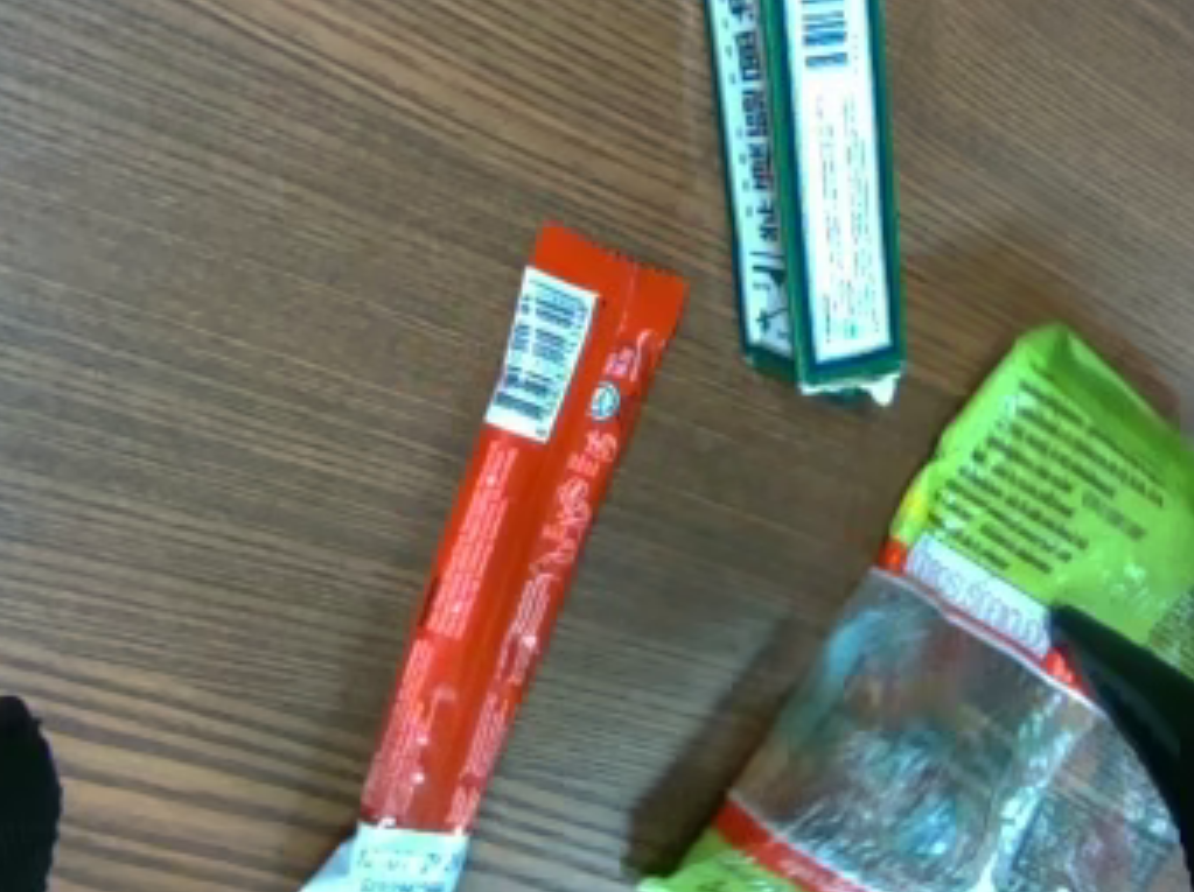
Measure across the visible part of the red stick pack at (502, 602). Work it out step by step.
Real span ≈ 2.7 cm
Opposite edges: (432, 577), (551, 620)
Span in pixels = sqrt((551 - 432)^2 + (620 - 577)^2) = 127 px
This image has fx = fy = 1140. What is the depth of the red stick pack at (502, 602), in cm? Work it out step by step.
Distance from the camera = focal length * real span / span in pixels = 1140 * 2.7 / 127 = 24.2 cm
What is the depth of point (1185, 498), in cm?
27.4
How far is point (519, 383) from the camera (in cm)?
23.3
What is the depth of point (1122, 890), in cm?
29.7
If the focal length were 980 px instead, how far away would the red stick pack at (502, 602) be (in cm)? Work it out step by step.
Distance from the camera = focal length * real span / span in pixels = 980 * 2.7 / 127 = 20.8 cm
